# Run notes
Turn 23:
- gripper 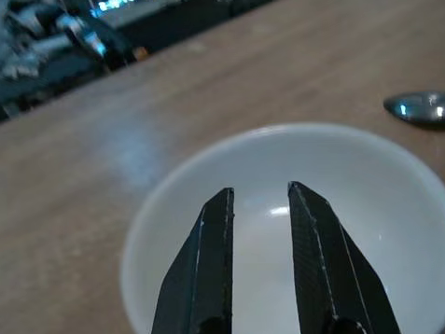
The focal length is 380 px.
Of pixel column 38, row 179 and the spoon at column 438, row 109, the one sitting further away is pixel column 38, row 179.
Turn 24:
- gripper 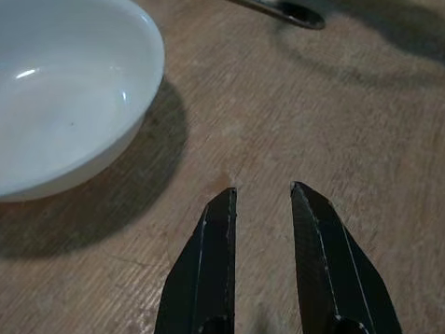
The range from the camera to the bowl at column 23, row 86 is 23.1 centimetres.
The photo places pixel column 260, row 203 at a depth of 19.9 centimetres.
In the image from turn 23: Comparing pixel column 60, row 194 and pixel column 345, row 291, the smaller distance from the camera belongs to pixel column 345, row 291.
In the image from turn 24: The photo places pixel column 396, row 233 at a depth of 19.0 centimetres.
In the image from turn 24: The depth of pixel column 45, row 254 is 18.4 centimetres.
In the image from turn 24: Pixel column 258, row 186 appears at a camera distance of 20.4 centimetres.
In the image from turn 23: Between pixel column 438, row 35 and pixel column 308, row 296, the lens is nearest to pixel column 308, row 296.
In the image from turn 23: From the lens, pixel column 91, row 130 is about 42.0 centimetres away.
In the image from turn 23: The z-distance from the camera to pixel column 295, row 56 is 42.4 centimetres.
